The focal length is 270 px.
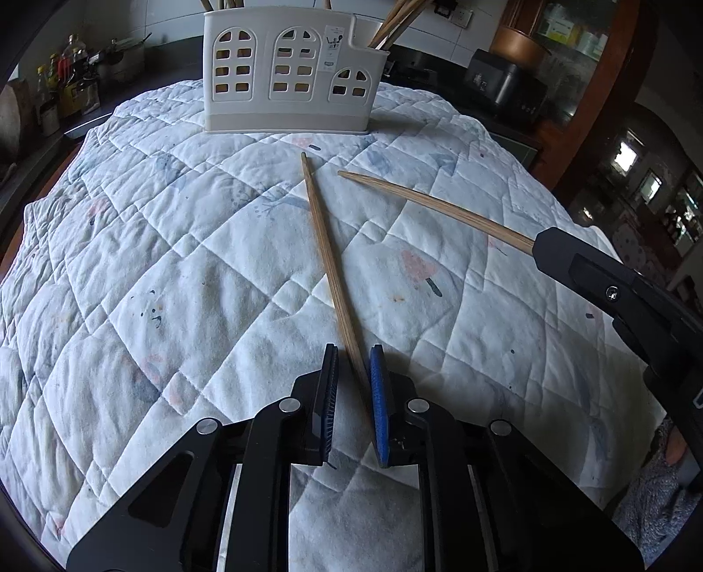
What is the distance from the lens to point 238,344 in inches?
4.74

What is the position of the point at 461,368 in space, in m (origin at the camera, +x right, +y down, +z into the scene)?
(0.059, 0.046, 0.136)

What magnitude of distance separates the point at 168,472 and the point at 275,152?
249mm

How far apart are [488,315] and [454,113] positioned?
1.660 ft

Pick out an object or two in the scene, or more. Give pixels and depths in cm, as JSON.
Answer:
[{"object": "loose wooden chopstick", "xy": [327, 251], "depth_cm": 16.0}, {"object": "white quilted cloth", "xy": [176, 264], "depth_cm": 13.6}]

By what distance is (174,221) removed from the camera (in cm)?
15.5

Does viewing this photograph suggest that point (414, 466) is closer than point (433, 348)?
Yes

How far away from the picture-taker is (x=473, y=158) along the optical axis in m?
0.326

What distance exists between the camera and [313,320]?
0.136 m

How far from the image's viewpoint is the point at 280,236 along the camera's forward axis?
0.536 ft

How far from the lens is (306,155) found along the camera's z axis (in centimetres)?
22.9

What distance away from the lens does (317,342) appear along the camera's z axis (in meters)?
0.129

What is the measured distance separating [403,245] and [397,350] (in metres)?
0.077

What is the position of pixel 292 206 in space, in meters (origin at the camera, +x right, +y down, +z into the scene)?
(-0.044, -0.055, 0.183)

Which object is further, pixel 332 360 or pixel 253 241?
pixel 253 241

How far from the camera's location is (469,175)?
0.286 meters

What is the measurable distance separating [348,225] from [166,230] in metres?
0.128

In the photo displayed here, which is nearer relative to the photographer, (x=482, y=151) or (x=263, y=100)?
(x=263, y=100)
